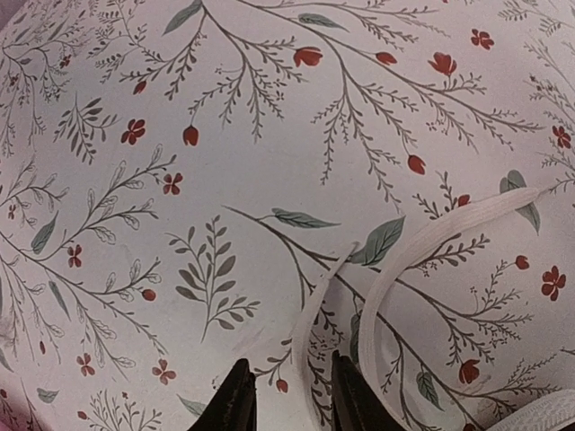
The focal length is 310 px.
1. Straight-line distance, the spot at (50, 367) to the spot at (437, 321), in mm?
218
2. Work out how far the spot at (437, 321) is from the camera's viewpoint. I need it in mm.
114
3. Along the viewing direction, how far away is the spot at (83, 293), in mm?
140
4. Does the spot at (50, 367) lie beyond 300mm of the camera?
nope
